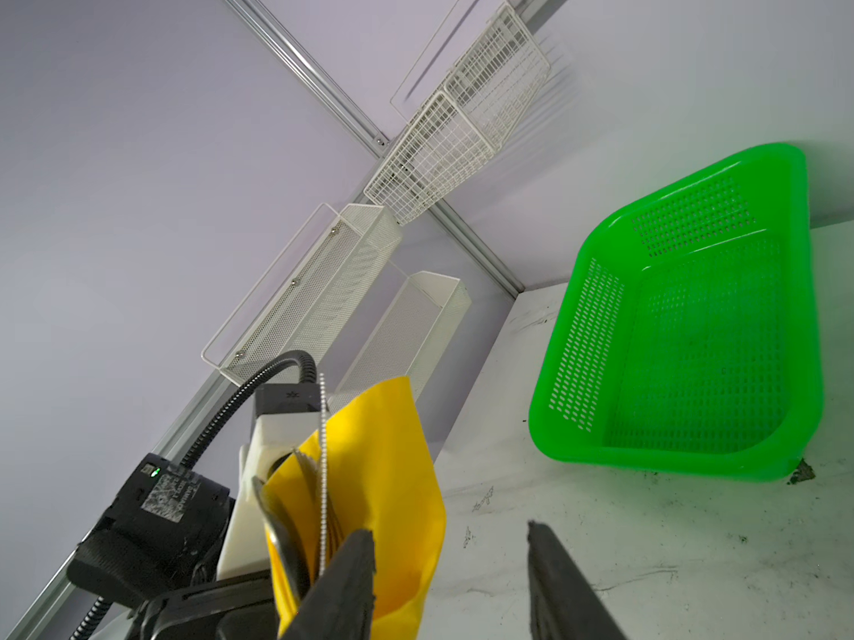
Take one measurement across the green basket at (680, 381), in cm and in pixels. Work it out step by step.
Physical size ≈ 27.9 cm
Opposite edges: (566, 293), (816, 316)
Size in pixels = √((816 − 566)² + (316 − 293)²) = 251 px
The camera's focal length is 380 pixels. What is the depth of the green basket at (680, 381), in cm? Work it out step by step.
Distance = focal length × physical size / size in pixels = 380 × 27.9 / 251 = 42.2 cm
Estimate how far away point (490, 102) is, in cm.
54.1
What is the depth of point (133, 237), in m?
0.565
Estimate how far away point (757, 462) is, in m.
0.270
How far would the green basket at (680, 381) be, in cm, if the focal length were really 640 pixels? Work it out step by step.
Distance = focal length × physical size / size in pixels = 640 × 27.9 / 251 = 71.1 cm
